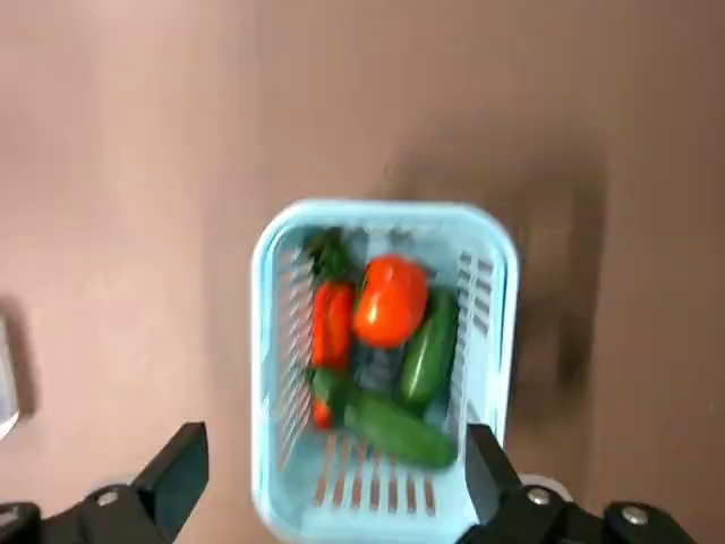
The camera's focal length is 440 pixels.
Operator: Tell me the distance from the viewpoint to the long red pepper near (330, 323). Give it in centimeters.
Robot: 45.0 cm
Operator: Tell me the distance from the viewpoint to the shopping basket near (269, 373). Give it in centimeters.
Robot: 35.2 cm
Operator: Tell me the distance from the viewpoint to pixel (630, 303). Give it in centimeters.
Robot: 47.4 cm
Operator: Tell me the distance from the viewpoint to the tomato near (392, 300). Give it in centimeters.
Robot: 40.6 cm
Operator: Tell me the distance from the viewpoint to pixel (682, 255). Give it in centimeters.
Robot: 46.4 cm
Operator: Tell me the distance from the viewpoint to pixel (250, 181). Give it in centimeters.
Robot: 47.5 cm
